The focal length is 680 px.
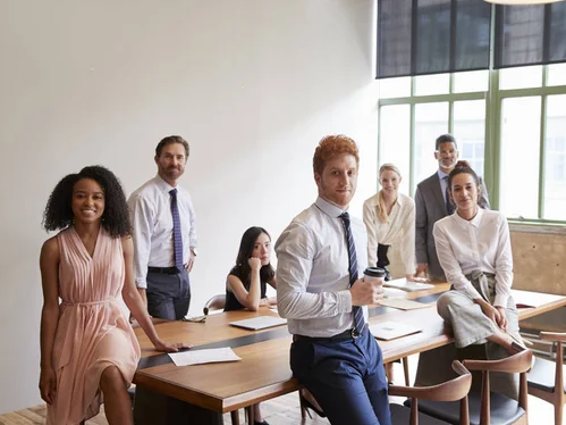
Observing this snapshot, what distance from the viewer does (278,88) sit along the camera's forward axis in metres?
7.17

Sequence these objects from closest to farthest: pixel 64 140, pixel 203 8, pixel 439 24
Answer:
1. pixel 64 140
2. pixel 203 8
3. pixel 439 24

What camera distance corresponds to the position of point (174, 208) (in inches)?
188

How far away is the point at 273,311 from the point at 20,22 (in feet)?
9.43

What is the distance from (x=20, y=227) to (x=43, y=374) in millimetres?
2399

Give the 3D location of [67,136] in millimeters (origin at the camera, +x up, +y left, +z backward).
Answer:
(588, 1680, -5376)

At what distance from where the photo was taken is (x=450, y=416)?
10.6 feet

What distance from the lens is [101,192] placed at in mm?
3201

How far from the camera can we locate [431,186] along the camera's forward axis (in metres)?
5.86

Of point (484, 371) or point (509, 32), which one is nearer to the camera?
point (484, 371)

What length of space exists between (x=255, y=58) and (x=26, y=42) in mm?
2419

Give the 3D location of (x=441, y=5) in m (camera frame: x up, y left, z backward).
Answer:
(2.31, -1.77, -7.58)

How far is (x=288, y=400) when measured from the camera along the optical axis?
5.27 metres

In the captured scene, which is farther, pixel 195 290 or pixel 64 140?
pixel 195 290

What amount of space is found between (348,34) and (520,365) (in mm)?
5515

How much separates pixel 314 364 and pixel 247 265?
184 centimetres

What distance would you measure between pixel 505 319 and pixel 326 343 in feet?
4.90

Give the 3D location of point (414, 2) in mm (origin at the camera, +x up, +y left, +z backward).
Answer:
(2403, -1511, -7822)

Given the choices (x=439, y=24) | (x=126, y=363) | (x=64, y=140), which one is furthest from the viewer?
(x=439, y=24)

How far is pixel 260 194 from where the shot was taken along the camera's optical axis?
7.04 m

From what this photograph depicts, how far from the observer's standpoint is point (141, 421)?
10.9ft

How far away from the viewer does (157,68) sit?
597cm
